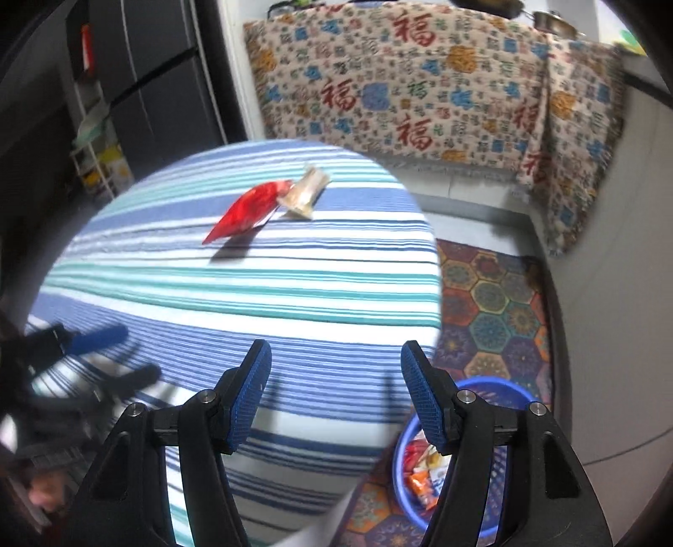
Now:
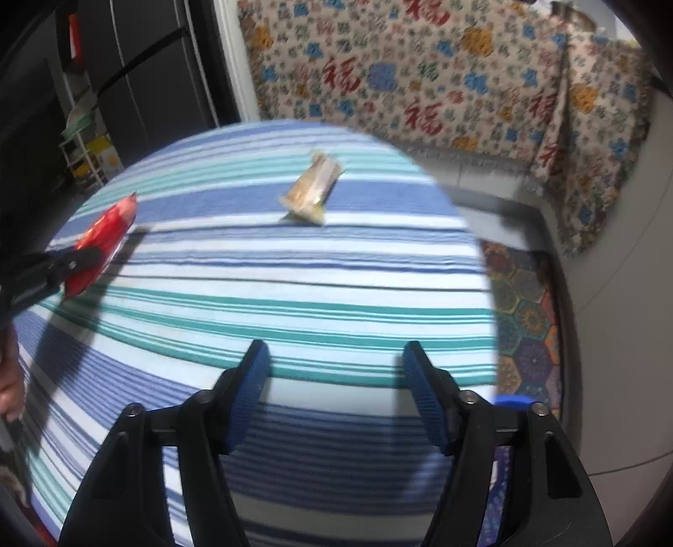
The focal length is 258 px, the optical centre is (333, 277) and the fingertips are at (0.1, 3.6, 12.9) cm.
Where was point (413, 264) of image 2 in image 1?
[378, 245]
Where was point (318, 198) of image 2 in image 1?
[308, 200]
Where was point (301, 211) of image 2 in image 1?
[295, 209]
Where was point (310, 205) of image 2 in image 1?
[302, 205]
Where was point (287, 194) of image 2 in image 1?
[285, 197]
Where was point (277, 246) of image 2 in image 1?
[276, 235]
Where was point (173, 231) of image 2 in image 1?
[193, 227]
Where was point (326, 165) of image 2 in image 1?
[316, 175]
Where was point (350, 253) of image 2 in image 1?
[331, 237]
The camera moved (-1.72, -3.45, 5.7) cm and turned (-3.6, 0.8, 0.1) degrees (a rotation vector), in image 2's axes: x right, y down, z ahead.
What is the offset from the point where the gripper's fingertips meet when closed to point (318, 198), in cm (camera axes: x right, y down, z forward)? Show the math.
Match in image 1: (308, 200)
Lens distortion: too large to triangulate
Depth ≈ 19.6 cm
Right of the camera ≈ -1.2 cm
Down from the camera ≈ -6.2 cm
Offset = (right, down, depth) - fingertips = (-1.2, -6.2, 19.6) - (0.1, 3.6, 12.9) = (-1.3, -9.8, 6.7) cm
Would the fingertips close on that exact spot? no
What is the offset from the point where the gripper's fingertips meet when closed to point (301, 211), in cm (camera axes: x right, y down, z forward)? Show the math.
Match in image 1: (295, 209)
Lens distortion: small
Corrected for the turn = (295, 209) rotated by (3.6, -0.8, -0.1) degrees = (290, 191)
Parallax in y = 191 - 211 = -20 px
Pixels from centre = 191 - 277 = -86 px
Depth = (focal length × move down - pixels from centre × move ahead) / parallax = (258 × (-3.45) - (-86) × 5.7) / (-20) = (-890.1 - (-490.2)) / (-20) = -399.9 / (-20) = 20.0 cm
Right of the camera ≈ -2.6 cm
Down from the camera ≈ -5.3 cm
Offset = (right, down, depth) - fingertips = (-2.6, -5.3, 20.0) - (0.1, 3.6, 12.9) = (-2.7, -8.9, 7.1) cm
Would the fingertips close on that exact spot? no
